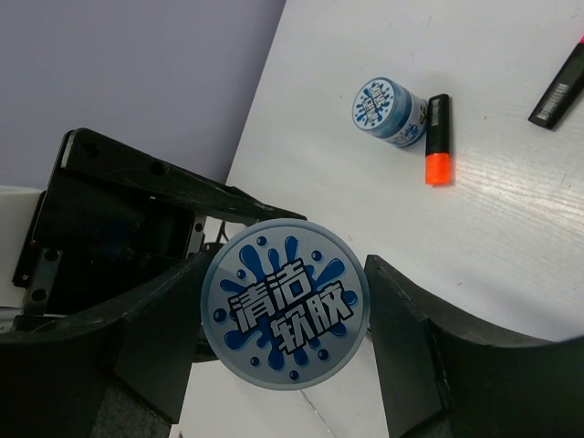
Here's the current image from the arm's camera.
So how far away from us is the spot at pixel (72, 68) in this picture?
Around 60.4cm.
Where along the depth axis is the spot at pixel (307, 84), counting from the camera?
The spot at pixel (307, 84) sits about 61.9cm away.
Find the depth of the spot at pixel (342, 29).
About 57.0cm from the camera.
